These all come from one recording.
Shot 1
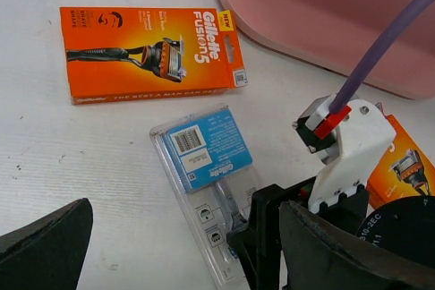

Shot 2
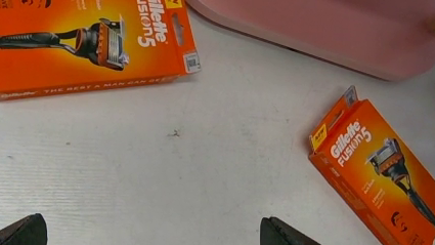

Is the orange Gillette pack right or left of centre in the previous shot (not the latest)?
left

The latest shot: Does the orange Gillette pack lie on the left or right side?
right

